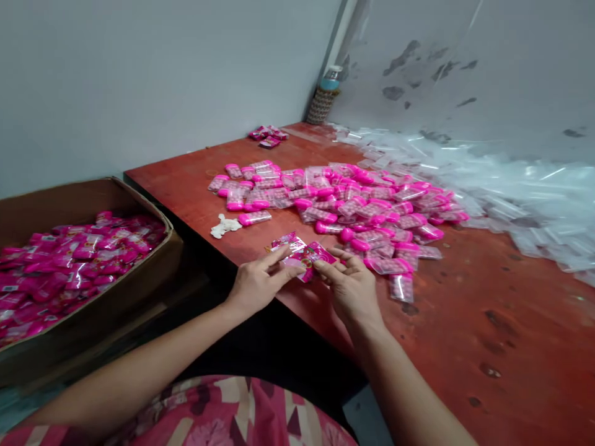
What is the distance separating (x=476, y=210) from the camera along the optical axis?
59.8cm

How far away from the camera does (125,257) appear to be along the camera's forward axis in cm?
39.3

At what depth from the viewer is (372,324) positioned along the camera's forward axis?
24.4 centimetres

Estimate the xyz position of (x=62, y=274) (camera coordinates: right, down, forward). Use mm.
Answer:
(-511, 152, 335)

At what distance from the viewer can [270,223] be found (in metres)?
0.430

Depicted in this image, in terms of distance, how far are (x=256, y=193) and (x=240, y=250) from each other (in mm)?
194

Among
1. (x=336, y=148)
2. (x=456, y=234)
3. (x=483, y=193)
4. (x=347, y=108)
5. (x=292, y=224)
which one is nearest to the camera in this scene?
(x=292, y=224)

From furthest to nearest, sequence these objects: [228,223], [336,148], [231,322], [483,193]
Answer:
[336,148]
[483,193]
[228,223]
[231,322]

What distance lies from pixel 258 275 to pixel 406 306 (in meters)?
0.279

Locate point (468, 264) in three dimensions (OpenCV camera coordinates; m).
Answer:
(0.354, 0.118, 0.484)

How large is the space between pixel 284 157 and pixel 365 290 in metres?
0.571

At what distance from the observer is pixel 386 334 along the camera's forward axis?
0.242 metres

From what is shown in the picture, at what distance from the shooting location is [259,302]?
0.241 m

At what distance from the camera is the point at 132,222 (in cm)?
49.4

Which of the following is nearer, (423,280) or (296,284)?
(296,284)

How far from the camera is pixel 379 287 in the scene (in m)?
0.384

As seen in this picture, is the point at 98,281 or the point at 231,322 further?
the point at 98,281

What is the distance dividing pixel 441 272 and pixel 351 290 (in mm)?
285

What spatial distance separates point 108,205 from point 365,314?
68.8cm

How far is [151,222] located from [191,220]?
0.238 m

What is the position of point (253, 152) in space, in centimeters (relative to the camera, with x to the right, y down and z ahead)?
(-15.1, -31.8, 63.6)

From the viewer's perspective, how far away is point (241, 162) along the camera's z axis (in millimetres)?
583

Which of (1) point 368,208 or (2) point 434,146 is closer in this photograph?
(1) point 368,208
